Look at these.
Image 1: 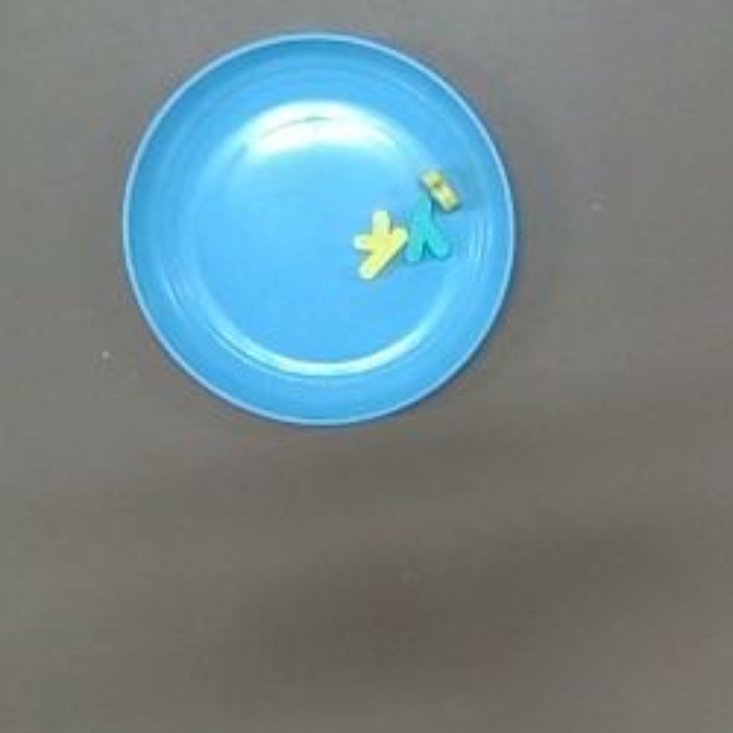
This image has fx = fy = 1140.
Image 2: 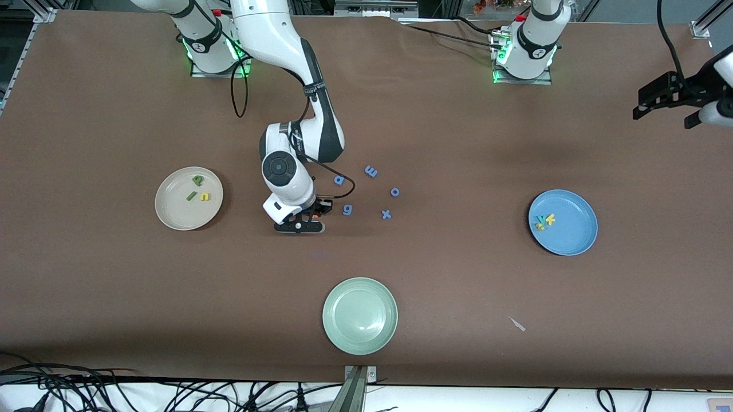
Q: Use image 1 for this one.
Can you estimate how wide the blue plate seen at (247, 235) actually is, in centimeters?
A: 20.1 cm
